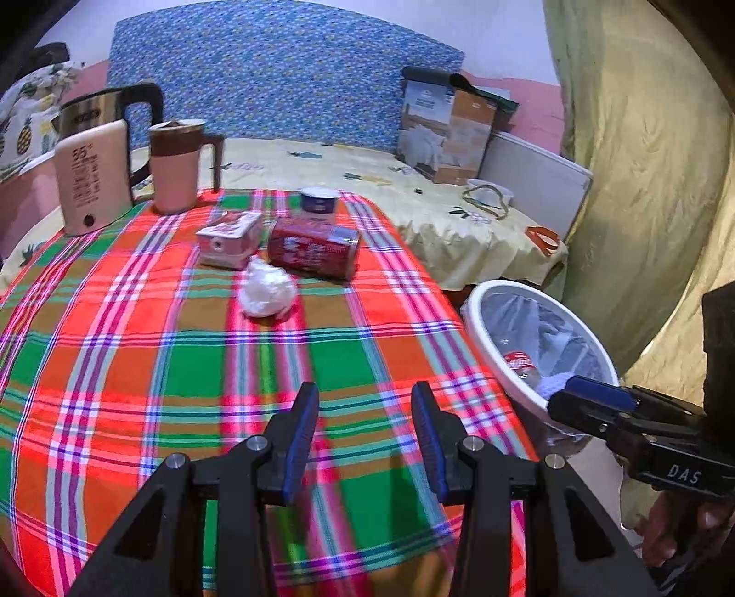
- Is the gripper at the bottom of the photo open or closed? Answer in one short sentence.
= The gripper is open.
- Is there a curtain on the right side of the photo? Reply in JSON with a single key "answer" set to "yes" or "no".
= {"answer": "yes"}
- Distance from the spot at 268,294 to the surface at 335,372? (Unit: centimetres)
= 7.6
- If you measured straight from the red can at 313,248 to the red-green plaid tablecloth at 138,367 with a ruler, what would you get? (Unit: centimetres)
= 17.9
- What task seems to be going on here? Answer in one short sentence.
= It looks like items are being cleared off the table, perhaps into the trash bin beside it.
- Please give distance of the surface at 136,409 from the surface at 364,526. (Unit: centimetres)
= 15.5
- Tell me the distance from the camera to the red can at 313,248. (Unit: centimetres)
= 25.0
